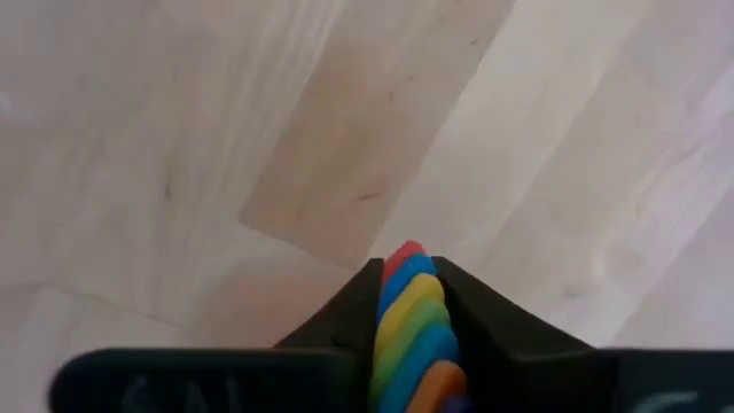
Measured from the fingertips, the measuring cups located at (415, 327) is 3.4 cm away.
